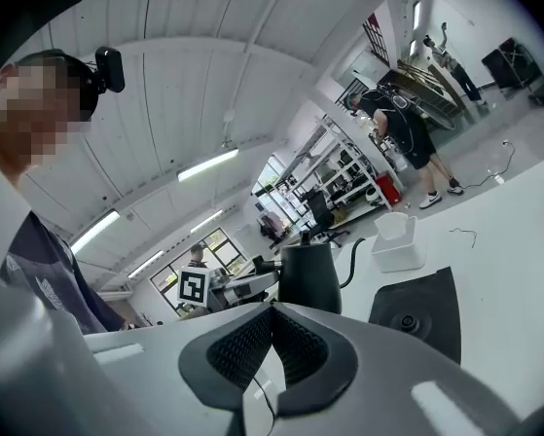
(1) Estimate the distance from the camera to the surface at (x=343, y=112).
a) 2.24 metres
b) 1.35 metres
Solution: a
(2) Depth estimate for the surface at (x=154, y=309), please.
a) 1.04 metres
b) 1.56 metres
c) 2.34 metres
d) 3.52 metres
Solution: d
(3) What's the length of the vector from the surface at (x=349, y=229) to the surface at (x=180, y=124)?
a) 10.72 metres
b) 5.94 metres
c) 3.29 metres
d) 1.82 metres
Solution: c
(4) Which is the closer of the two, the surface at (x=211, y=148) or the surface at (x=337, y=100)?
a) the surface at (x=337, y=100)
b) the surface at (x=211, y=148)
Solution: b
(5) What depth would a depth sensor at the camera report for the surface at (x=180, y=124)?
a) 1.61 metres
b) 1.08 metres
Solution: a
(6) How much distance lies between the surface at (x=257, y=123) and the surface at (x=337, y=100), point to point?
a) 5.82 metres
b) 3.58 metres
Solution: a
